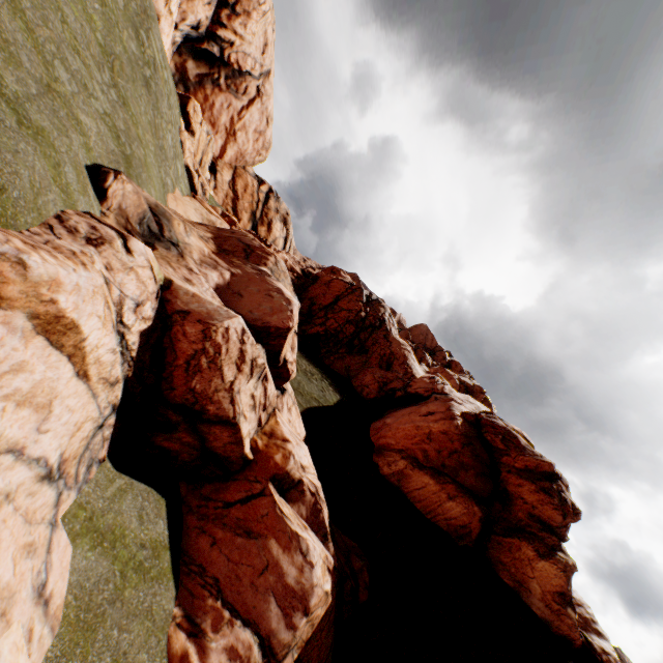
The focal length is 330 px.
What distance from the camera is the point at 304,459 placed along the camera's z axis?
1458 centimetres

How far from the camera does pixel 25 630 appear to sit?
5.58m

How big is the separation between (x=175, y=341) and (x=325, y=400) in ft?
56.3

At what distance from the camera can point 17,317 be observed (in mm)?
5934

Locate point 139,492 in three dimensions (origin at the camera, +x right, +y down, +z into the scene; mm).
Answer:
(-5589, 4685, 9641)

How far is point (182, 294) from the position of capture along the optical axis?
1120 cm

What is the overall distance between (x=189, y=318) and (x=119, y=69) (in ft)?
45.3

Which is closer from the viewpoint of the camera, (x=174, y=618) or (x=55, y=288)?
(x=55, y=288)

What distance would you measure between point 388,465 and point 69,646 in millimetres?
17879

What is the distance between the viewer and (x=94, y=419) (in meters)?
8.23

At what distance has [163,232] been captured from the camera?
547 inches

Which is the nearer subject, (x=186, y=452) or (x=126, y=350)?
(x=126, y=350)

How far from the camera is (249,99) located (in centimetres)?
4862

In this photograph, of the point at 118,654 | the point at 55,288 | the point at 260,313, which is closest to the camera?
the point at 55,288

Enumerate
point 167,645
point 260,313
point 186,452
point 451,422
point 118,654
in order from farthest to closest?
point 451,422 > point 260,313 > point 186,452 > point 167,645 > point 118,654

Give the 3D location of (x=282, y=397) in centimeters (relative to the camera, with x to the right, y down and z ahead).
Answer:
(-262, 350, 1766)

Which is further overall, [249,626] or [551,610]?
[551,610]

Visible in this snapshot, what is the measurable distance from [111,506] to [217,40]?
4934 centimetres

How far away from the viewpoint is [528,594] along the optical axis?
17391 millimetres

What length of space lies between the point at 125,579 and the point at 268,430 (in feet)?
22.1

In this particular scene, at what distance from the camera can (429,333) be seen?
251 feet

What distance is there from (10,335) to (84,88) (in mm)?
11318

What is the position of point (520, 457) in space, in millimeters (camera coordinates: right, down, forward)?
(12208, 8128, 21406)
